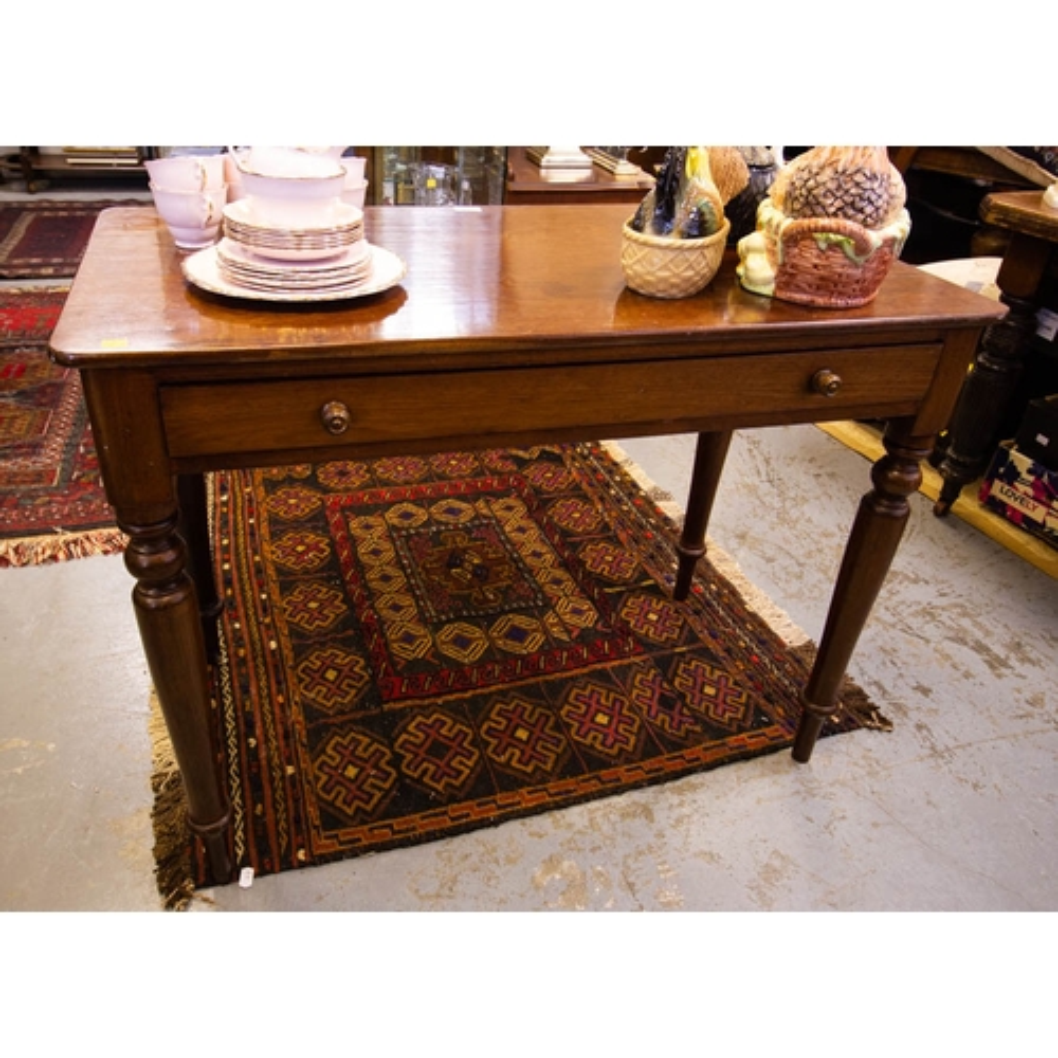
> How far from the camera would you say the wooden writing table is, in m?
1.56 meters
> Tell me the depth offset from the turned table leg located at (x=178, y=676) to the point at (x=874, y=684). I need it in m.
0.72 meters
> In terms of depth, which comes first from the camera: the point at (x=889, y=894) or the white plate with gold rim located at (x=360, y=288)?
The white plate with gold rim located at (x=360, y=288)
> Which one is closer up, the point at (x=7, y=644) or the point at (x=305, y=276)?
The point at (x=305, y=276)
> How much is the distance from the turned table leg located at (x=178, y=676) to the wooden writing table located at (x=475, y=384), in m?
0.54 meters
